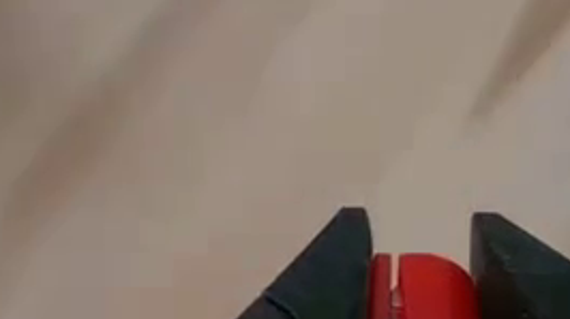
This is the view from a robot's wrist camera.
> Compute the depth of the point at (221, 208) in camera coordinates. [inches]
8.2 in
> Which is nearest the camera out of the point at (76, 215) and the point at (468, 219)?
the point at (76, 215)
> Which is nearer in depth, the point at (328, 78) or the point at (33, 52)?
the point at (33, 52)
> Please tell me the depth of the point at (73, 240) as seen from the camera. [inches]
7.5 in
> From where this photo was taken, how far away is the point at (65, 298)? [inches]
7.5 in
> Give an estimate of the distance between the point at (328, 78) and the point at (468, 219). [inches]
3.2 in
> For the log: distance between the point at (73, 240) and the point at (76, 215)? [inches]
0.3 in
